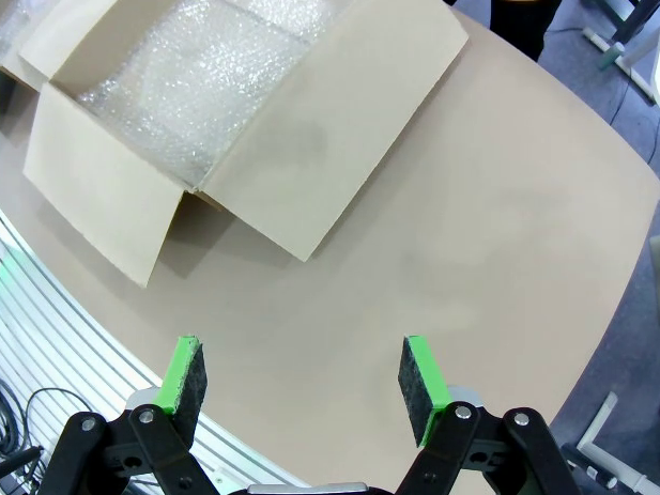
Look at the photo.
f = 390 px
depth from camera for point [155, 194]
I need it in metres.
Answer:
That's 0.310 m.
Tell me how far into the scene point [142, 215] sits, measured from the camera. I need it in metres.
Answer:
Somewhere near 0.324 m.
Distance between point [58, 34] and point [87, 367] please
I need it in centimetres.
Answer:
The distance is about 52.3 cm.
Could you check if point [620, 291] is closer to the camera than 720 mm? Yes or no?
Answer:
yes
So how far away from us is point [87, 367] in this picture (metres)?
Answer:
Around 0.551 m.
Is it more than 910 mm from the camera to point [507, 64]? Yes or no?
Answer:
no
